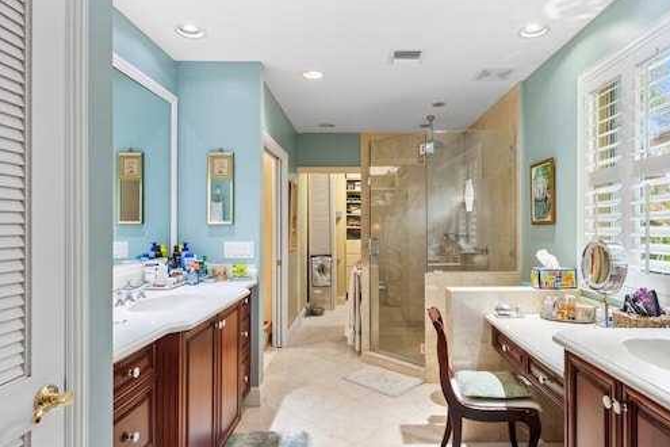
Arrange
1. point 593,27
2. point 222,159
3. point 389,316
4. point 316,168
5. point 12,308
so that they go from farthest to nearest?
point 316,168 → point 389,316 → point 222,159 → point 593,27 → point 12,308

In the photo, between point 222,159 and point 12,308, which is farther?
point 222,159

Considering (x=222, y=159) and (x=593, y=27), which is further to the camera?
(x=222, y=159)

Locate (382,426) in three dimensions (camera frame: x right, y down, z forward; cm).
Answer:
(32, 134, 253)

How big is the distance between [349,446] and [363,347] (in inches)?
64.5

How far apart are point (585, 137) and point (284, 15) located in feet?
6.36

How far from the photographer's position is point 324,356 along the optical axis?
4.03 metres

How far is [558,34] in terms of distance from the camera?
2473 mm

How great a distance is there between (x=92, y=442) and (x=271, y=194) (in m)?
3.42

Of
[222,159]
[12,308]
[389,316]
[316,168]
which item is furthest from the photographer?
[316,168]

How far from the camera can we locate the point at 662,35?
1.73 m

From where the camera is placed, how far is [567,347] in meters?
1.25

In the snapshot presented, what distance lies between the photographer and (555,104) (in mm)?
2702

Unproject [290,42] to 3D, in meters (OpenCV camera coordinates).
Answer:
(-0.29, -1.20, 2.70)

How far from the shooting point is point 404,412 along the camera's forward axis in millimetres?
2721

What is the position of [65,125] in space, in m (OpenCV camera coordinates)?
(-0.57, -0.21, 0.89)

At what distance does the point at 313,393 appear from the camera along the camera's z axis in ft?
10.1

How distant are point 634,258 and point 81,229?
2303 mm

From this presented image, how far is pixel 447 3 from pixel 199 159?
1958 mm

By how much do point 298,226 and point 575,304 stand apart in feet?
12.0

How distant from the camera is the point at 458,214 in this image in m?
3.73

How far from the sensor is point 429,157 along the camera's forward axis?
150 inches

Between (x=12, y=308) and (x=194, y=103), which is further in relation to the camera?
(x=194, y=103)
